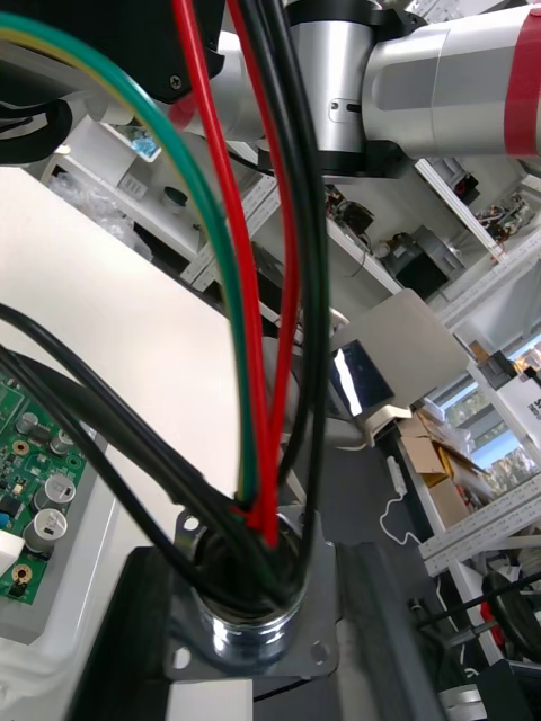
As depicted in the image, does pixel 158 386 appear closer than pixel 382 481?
Yes

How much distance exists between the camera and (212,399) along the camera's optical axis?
72.1 cm

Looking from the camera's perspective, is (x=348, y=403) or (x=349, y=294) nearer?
(x=348, y=403)

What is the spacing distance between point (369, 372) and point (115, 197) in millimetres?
1639

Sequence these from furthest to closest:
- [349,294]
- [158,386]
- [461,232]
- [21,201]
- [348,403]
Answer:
[349,294]
[461,232]
[348,403]
[21,201]
[158,386]

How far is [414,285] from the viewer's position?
99.05 inches

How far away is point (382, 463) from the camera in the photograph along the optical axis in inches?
111.90

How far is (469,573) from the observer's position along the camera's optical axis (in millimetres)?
1893

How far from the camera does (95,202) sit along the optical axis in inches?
89.03

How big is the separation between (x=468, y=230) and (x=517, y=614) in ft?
6.73

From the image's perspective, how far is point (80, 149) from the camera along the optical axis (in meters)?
2.28

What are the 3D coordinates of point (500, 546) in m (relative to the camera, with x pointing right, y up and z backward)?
(0.964, -0.777, -1.802)

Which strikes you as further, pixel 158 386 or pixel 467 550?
pixel 467 550

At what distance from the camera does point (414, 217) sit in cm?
275.7

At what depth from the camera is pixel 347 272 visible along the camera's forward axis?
291.9 cm

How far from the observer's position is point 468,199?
8.080ft

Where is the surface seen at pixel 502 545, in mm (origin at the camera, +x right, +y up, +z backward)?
(966, -770, -1798)

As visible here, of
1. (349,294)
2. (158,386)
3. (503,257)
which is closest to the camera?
(158,386)

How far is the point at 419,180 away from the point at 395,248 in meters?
0.51

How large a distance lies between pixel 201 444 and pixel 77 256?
37.5cm

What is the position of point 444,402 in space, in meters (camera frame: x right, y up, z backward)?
(1.281, -0.317, -3.176)

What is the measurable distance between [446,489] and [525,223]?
147.7 cm

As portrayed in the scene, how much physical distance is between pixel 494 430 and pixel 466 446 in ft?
0.63
